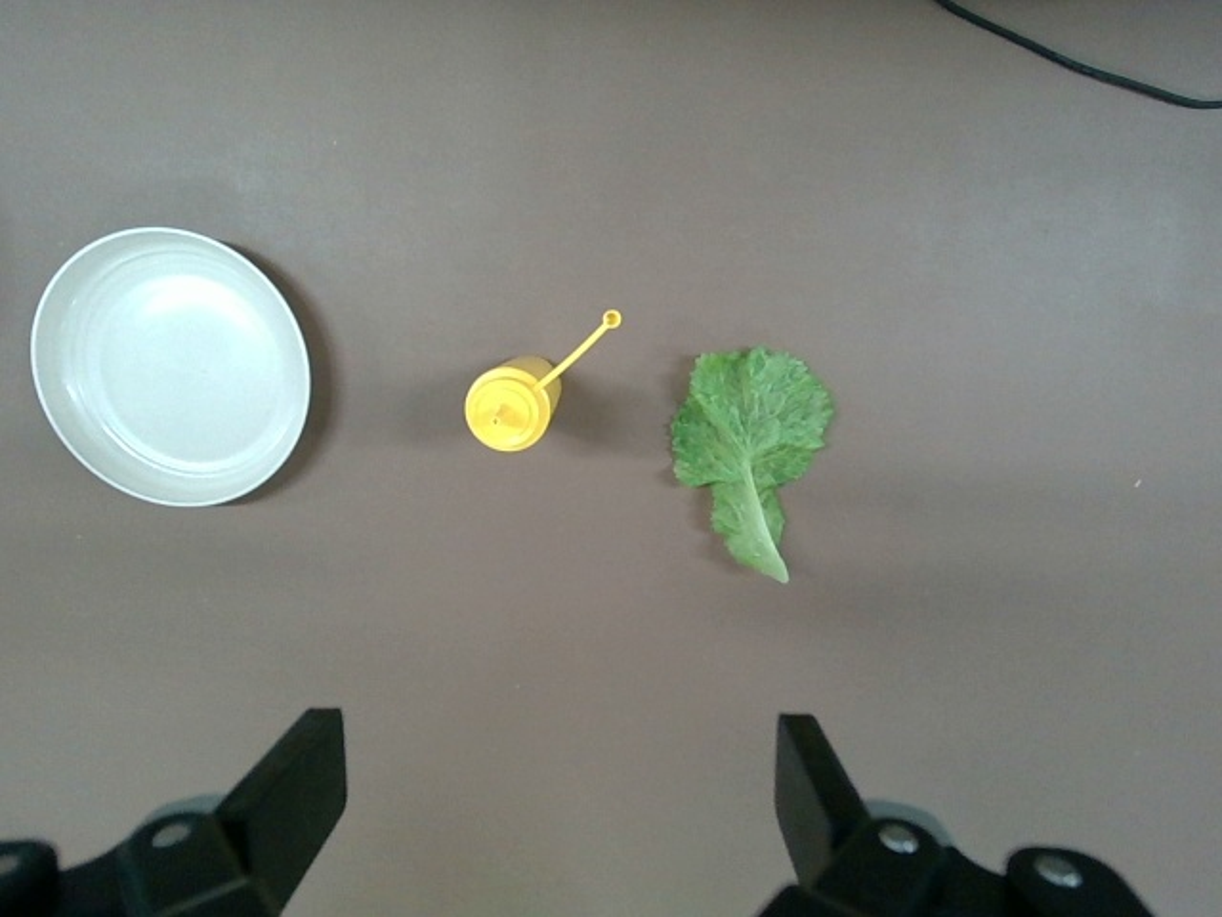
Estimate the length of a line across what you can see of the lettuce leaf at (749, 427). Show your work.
Physical size ≈ 13.9 cm
Endpoints: (721, 534), (770, 351)
Size in pixels = √((770 - 721)² + (534 - 351)²) = 189 px
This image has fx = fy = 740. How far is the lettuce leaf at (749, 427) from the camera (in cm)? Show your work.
Distance from the camera = focal length · physical size / size in pixels = 740 · 13.9 / 189 = 54.4 cm
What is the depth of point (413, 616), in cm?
58.7
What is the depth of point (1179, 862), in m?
0.634
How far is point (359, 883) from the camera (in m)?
0.637
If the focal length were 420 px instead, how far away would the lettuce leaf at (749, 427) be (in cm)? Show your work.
Distance from the camera = focal length · physical size / size in pixels = 420 · 13.9 / 189 = 30.9 cm
